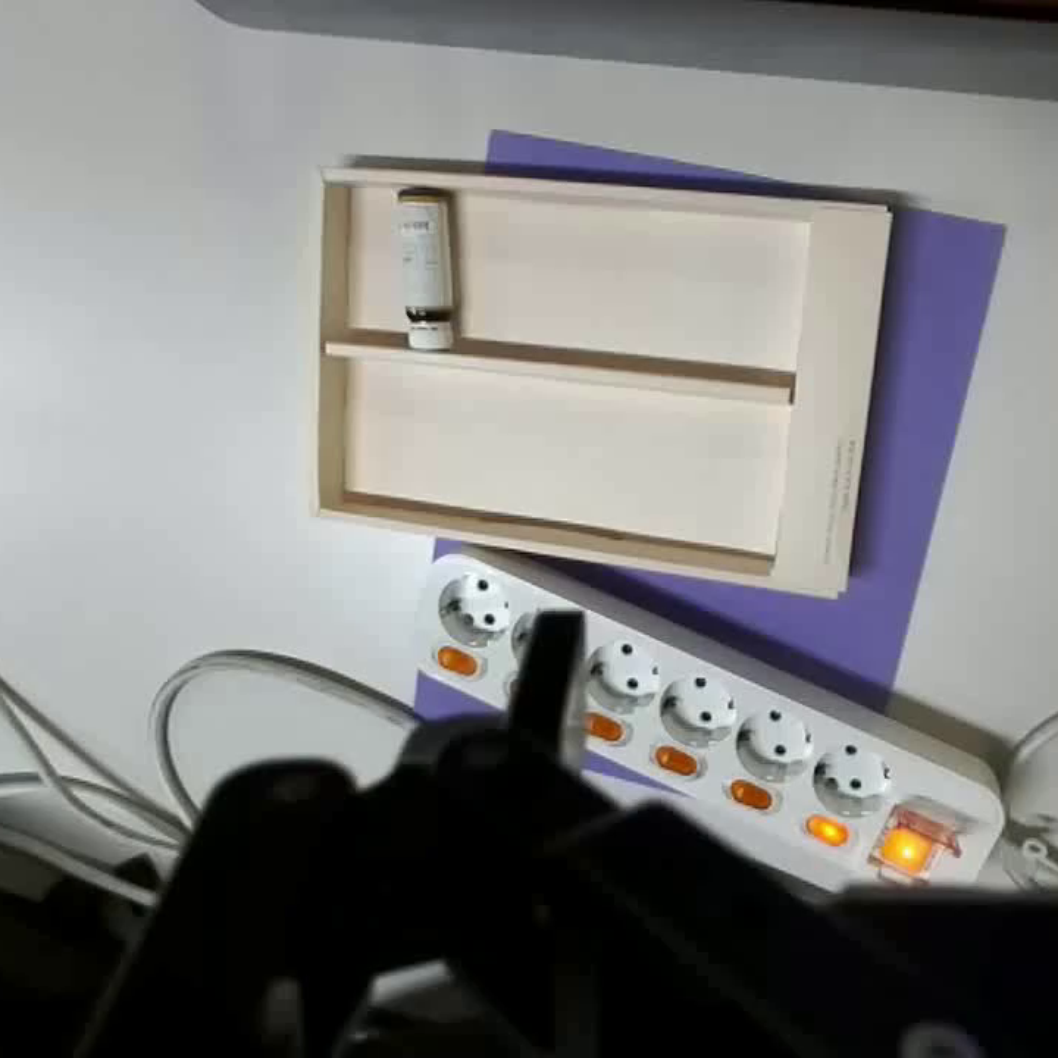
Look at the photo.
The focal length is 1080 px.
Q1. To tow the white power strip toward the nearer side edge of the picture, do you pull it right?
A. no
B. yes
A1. B

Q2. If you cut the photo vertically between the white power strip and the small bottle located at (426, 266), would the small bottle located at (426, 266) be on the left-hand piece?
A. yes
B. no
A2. A

